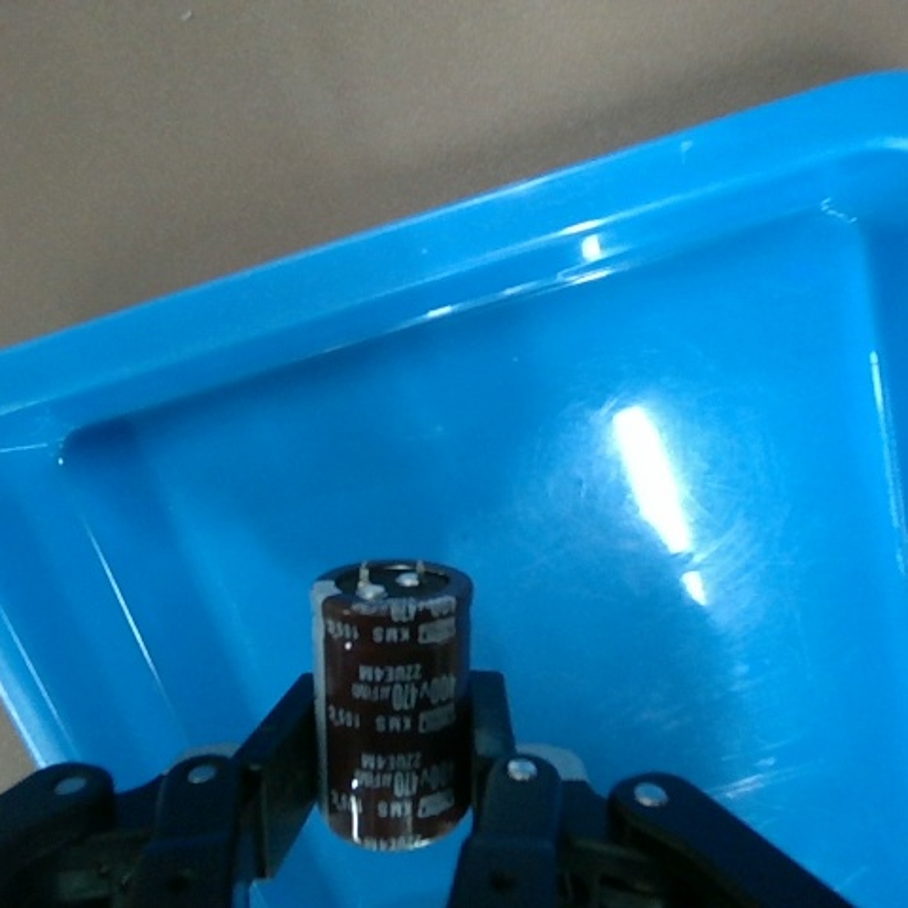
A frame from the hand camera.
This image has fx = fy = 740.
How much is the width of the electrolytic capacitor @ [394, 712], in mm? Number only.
27
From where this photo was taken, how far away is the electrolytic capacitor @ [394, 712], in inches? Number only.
5.0
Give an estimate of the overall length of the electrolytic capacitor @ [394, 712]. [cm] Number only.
5.2
